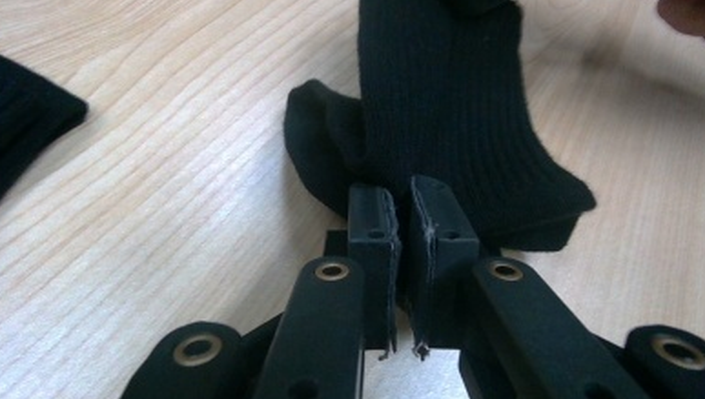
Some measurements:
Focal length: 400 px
depth of the point at 8,388
Round it.
Answer:
0.09 meters
Tell me how far it is between the point at 8,388 and the point at 449,343. Round it.
Answer:
0.10 meters
How far into the scene is the point at 602,101, counting from the camera? Round it.
Answer:
0.20 meters
Where along the depth axis is the point at 71,150, counting from the camera? Round it.
Answer:
0.13 meters
What's the as-the-crow-flies distance from the point at 480,321 to the point at 71,150? Round it.
Answer:
0.13 meters
